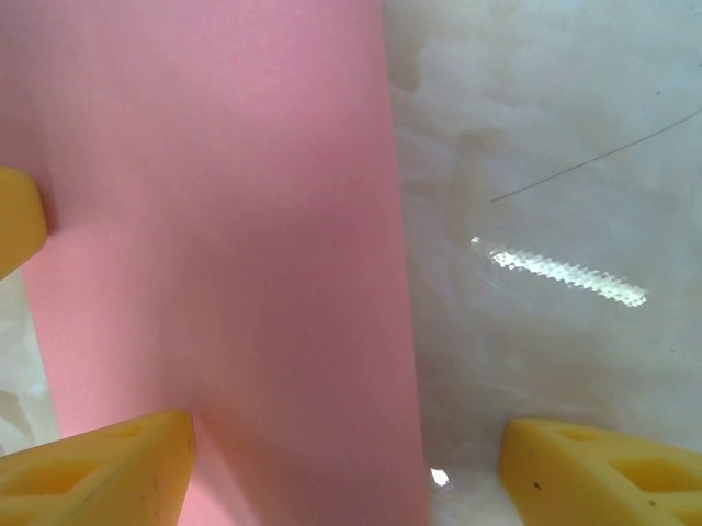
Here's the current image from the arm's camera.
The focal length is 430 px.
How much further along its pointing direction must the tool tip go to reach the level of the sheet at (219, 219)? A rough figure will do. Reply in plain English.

The forward distance from the fingertips along the approach axis to the sheet is 1 centimeter.

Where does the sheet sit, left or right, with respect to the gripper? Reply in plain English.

The sheet lies to the gripper's left.

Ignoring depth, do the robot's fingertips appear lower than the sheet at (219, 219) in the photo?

Yes.

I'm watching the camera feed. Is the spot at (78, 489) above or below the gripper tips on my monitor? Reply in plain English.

The spot at (78, 489) appears below the gripper tips in the image.

